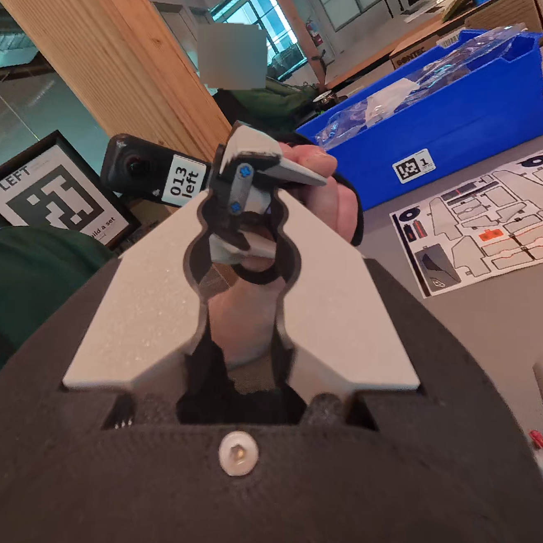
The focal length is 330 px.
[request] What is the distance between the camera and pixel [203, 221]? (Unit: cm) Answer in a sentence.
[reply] Pixel [203, 221] is at a depth of 10.6 cm.
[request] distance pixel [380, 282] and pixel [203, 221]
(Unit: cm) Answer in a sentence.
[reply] The distance separating pixel [380, 282] and pixel [203, 221] is roughly 5.6 cm.
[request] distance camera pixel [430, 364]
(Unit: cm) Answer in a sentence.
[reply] The z-distance from the camera to pixel [430, 364] is 7.3 cm.
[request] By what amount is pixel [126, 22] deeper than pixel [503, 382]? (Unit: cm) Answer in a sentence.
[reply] Seen from the camera, pixel [126, 22] lies further off than pixel [503, 382] by about 26.6 cm.
